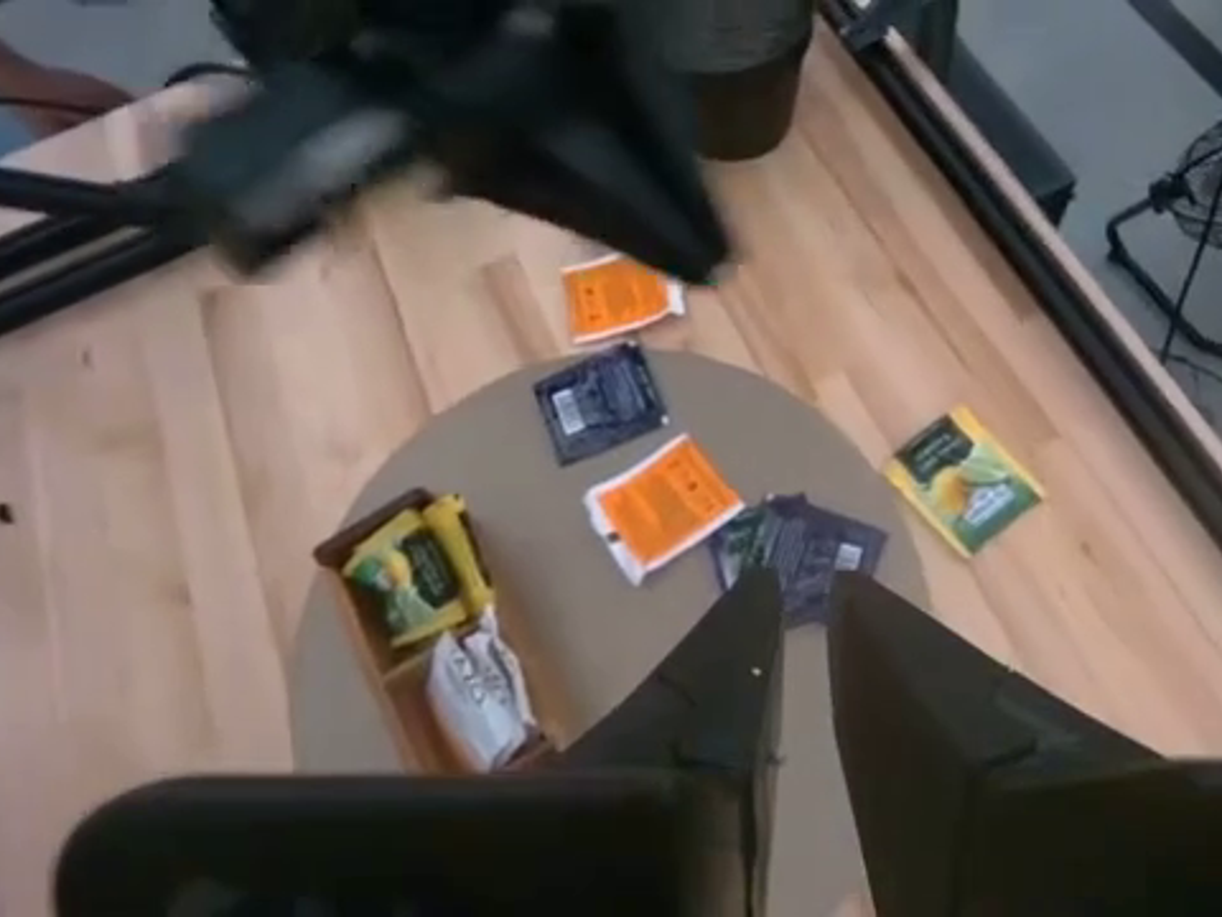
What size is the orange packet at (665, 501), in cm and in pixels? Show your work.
Actual size ≈ 7.9 cm
Opposite edges: (606, 541), (714, 469)
Size in pixels = √((714 − 606)² + (541 − 469)²) = 130 px
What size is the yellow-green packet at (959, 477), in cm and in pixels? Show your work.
Actual size ≈ 7.6 cm
Opposite edges: (916, 433), (1006, 526)
Size in pixels = √((1006 − 916)² + (526 − 433)²) = 129 px
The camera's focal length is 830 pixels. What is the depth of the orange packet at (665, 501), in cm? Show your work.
Distance from the camera = focal length × actual size / size in pixels = 830 × 7.9 / 130 = 50.4 cm
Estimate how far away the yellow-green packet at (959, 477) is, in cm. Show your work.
Distance from the camera = focal length × actual size / size in pixels = 830 × 7.6 / 129 = 48.9 cm
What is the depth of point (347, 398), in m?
0.564
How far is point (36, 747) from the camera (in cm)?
49.5
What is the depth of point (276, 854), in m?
0.035
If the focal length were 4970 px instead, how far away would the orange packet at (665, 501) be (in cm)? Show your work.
Distance from the camera = focal length × actual size / size in pixels = 4970 × 7.9 / 130 = 302.0 cm
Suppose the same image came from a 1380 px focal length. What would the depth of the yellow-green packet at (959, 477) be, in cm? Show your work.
Distance from the camera = focal length × actual size / size in pixels = 1380 × 7.6 / 129 = 81.3 cm
